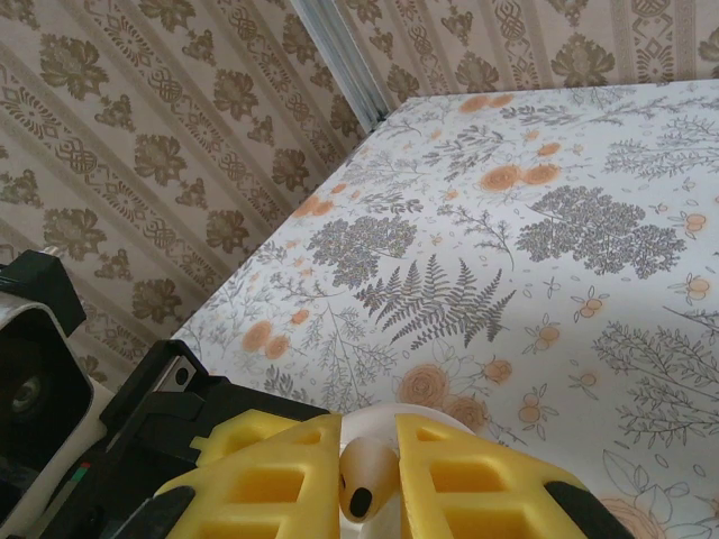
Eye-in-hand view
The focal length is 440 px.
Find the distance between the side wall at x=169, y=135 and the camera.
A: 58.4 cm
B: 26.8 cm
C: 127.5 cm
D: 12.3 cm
A: 58.4 cm
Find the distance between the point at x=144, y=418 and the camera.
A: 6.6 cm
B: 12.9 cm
B: 12.9 cm
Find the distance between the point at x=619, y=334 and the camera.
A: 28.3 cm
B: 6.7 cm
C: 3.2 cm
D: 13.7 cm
A: 28.3 cm
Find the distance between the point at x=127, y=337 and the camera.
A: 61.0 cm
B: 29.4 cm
A: 61.0 cm
